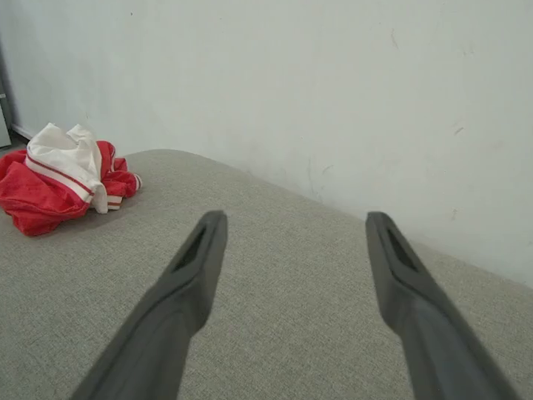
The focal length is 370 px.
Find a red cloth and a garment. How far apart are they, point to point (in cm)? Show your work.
Red cloth: pixel (38, 201), depth ≈ 38.9 cm
Garment: pixel (61, 177), depth ≈ 41.5 cm
Offset in the image plane ≈ 2.7 cm
Depth offset = 41.5 - 38.9 = 2.6 cm
Straight-line distance = √(offset in the image plane² + depth offset²) = √(2.7² + 2.6²) = 3.7 cm
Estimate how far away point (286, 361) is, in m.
0.27
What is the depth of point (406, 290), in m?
0.08
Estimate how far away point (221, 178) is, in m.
0.57
